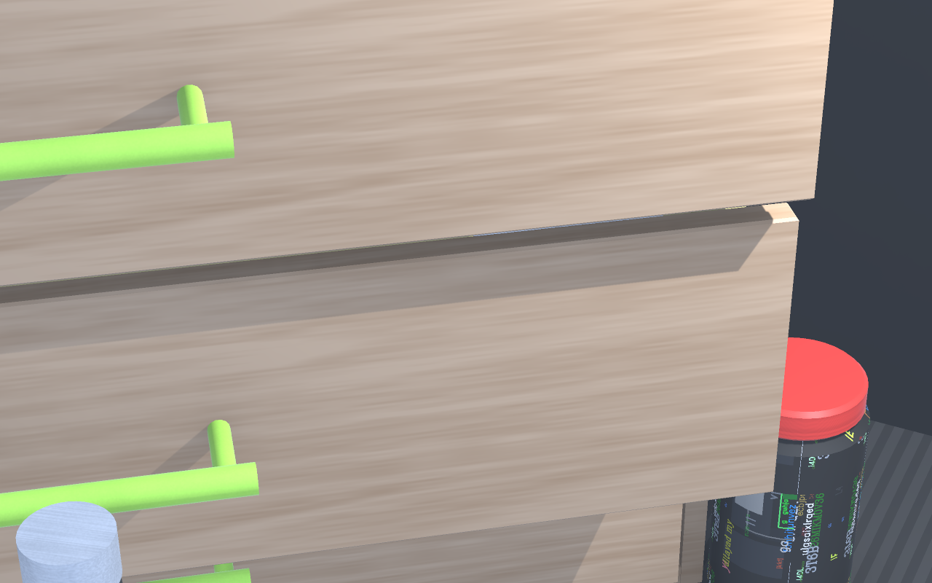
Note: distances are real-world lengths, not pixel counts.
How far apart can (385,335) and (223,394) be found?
59 mm

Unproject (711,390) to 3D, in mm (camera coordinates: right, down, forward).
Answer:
(88, 36, 723)

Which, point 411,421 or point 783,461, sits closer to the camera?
point 411,421

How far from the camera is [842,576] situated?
34.96 inches

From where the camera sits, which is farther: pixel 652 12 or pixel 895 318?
pixel 895 318

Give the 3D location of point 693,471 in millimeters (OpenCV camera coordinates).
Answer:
(84, 66, 741)

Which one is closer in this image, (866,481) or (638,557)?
(638,557)

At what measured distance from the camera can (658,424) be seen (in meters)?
0.73

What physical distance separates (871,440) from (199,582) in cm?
37.8

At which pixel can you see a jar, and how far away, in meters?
(805,482), 0.846 meters

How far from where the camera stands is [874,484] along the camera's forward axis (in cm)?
99.1

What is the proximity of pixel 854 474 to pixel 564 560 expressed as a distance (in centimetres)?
13.3

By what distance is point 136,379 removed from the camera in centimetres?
67.2

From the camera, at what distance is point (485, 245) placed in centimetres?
67.6

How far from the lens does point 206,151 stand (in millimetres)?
579

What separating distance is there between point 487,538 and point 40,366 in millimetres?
274

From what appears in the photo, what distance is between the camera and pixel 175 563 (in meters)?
0.72

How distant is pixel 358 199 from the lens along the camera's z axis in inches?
25.15
